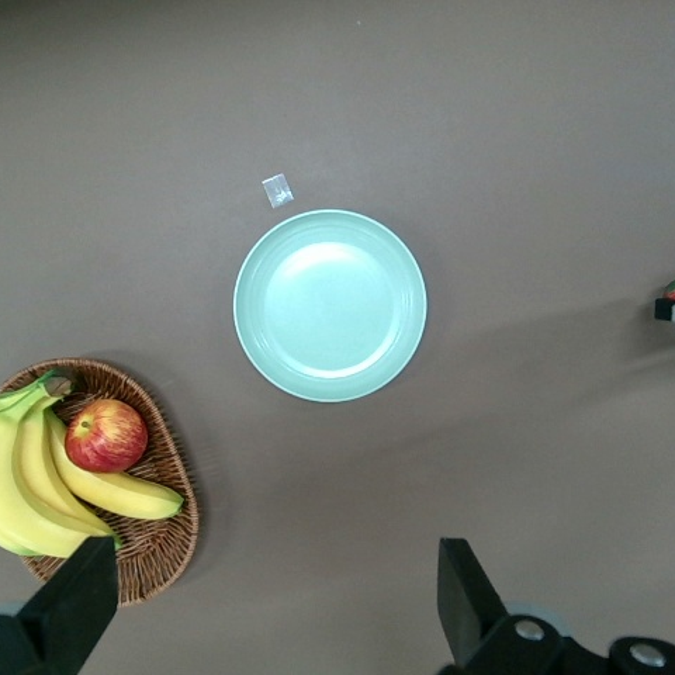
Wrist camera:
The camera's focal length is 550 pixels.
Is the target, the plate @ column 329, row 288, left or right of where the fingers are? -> The plate @ column 329, row 288? right.
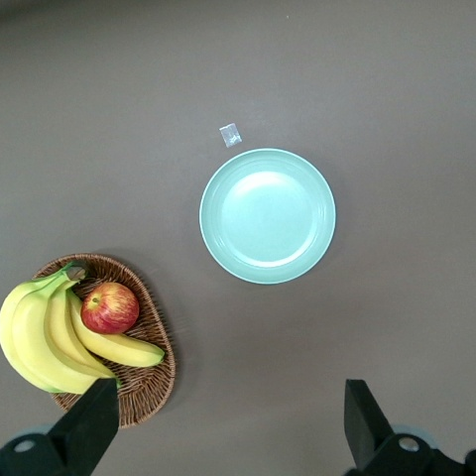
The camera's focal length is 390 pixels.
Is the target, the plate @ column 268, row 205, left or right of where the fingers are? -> The plate @ column 268, row 205? right.
